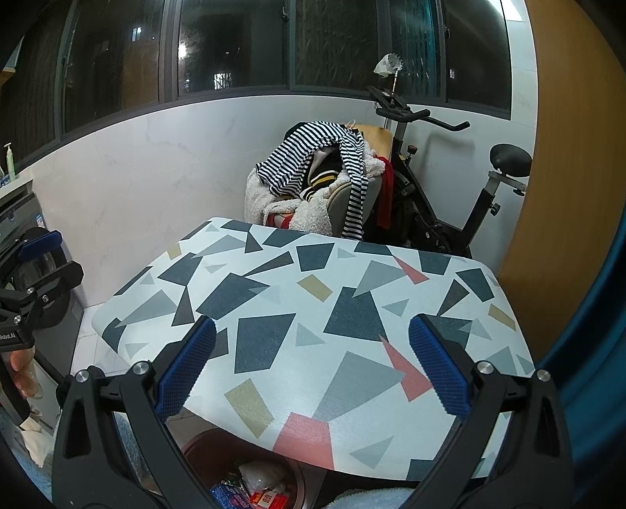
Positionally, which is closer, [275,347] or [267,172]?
[275,347]

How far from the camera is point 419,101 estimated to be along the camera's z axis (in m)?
1.288

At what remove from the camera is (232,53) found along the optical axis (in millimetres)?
998

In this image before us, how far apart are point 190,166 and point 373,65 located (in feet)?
4.996

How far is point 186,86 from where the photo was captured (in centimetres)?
97.6

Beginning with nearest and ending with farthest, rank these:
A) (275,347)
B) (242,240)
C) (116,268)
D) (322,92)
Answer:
1. (275,347)
2. (242,240)
3. (116,268)
4. (322,92)

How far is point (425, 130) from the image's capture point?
4.048 ft

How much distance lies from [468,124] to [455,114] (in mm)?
158

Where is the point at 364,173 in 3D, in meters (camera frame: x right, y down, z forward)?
(0.203, -0.312, 0.918)

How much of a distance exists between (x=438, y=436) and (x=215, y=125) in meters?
1.384

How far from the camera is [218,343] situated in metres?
0.391

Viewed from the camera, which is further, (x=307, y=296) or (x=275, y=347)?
(x=307, y=296)

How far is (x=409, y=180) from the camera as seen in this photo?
3.795 feet

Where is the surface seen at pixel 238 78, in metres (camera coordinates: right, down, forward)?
(-0.442, -1.010, 1.100)

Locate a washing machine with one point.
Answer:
(56, 343)

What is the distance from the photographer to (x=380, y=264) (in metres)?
0.607

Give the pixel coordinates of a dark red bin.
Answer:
[204, 450]

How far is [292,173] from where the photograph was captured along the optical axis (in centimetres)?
101.2

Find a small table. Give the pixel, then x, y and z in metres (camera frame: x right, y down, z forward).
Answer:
(313, 305), at (0.000, 0.112, 0.482)

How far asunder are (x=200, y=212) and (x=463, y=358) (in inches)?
53.28
